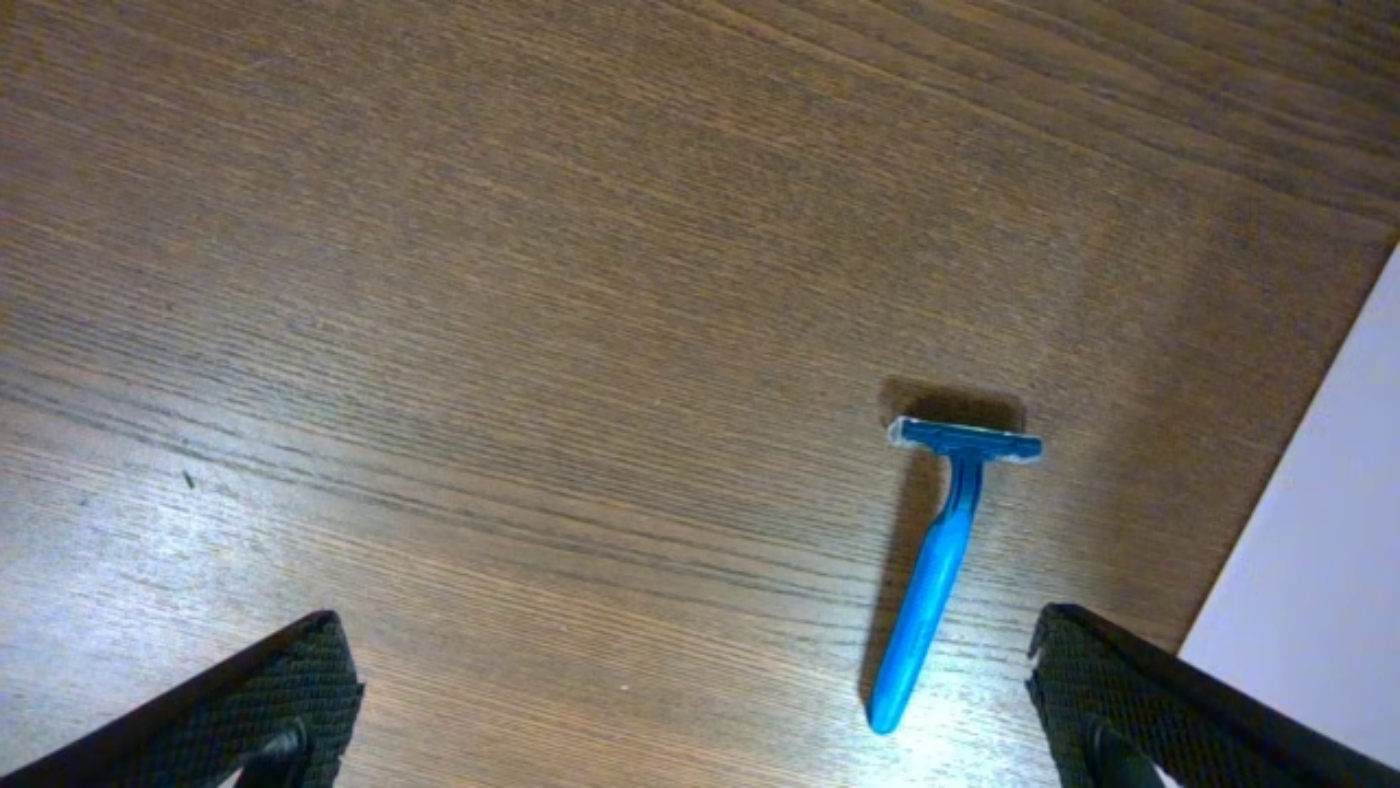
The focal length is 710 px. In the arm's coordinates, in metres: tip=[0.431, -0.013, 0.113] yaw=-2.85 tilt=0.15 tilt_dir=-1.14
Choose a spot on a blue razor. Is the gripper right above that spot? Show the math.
Blue razor: pixel (970, 445)
Spot straight below the gripper: (708, 388)
Error right in the image ≈ 0.075 m
Error up in the image ≈ -0.013 m
Image right, in the arm's axes = (cos(yaw), sin(yaw)) = (cos(-2.85), sin(-2.85)) = (-0.958, -0.287)
Image up, in the arm's axes = (-sin(yaw), cos(yaw)) = (0.287, -0.958)
Move = error right × image right + error up × image up = 0.075 × (-0.958, -0.287) + (-0.013) × (0.287, -0.958) = (-0.076, -0.009) m
Goal = tip + move = (0.431, -0.013) + (-0.076, -0.009) = (0.355, -0.022) m
Length of the move = √((-0.076)² + (-0.009)²) = 0.077 m
Lined up (within 0.02 m)? 0.077 ≥ 0.02, so no
